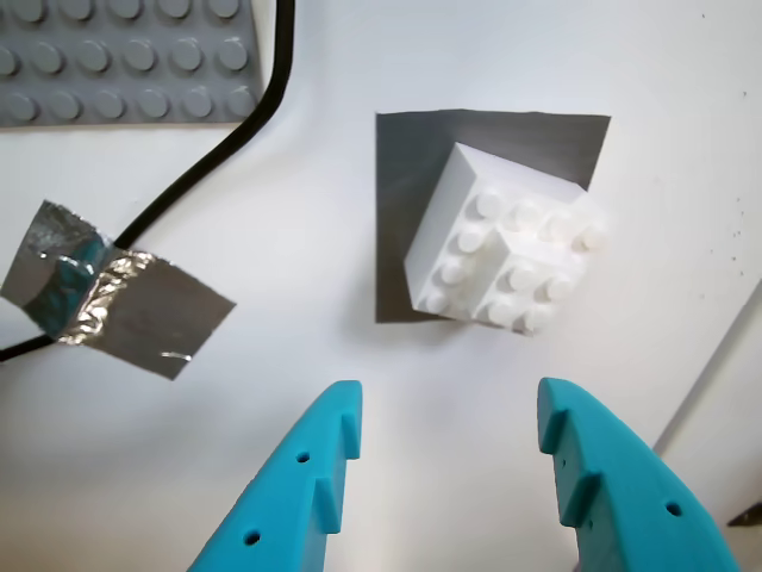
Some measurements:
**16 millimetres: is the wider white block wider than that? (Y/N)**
Y

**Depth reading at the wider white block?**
Roughly 76 millimetres.

